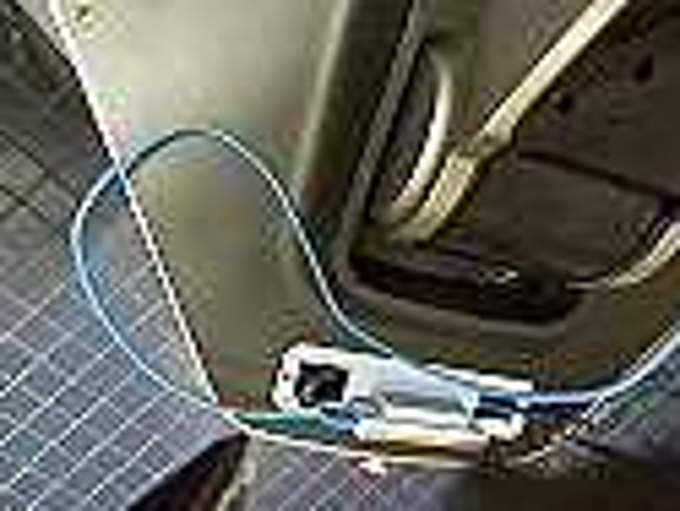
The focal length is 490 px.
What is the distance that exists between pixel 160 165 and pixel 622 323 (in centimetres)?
39.2

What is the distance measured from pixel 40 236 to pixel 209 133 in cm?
41.7

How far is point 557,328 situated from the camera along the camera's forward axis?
14.96 inches

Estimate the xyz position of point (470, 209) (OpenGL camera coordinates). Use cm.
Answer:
(7.1, 2.5, -27.2)

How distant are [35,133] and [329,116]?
429mm

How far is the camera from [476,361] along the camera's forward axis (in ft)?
1.30

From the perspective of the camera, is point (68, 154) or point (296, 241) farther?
point (68, 154)

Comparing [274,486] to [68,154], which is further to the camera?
[274,486]

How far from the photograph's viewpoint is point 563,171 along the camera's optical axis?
26.7cm

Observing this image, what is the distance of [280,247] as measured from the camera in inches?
13.10

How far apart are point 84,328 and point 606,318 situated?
61.5cm

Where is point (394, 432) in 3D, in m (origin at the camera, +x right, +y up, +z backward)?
(0.039, -0.127, -0.348)

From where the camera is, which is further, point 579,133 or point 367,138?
point 367,138

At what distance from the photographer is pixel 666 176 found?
24.8cm

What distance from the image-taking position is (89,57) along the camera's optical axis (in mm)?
277

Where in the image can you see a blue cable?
(291, 209)

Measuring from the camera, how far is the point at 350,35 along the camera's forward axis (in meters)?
0.32

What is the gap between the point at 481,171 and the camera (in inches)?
10.23
